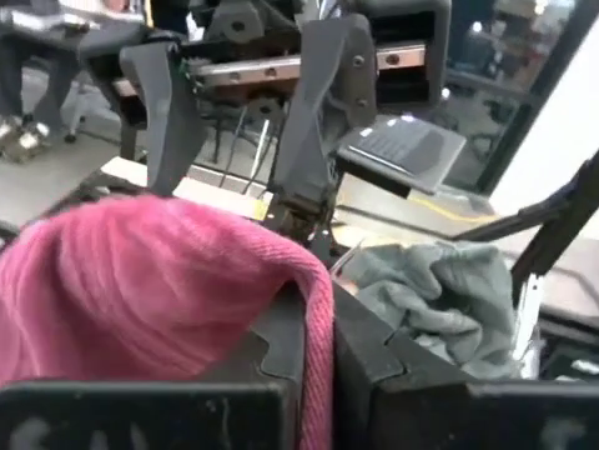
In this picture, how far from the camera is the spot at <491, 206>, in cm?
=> About 346.1 centimeters
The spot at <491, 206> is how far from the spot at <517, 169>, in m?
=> About 0.356 meters
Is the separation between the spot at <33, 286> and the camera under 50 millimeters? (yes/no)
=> No
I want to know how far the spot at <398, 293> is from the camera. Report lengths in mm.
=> About 445 millimeters
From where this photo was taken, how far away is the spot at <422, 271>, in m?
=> About 0.438 meters
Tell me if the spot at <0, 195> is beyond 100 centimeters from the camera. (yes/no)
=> Yes
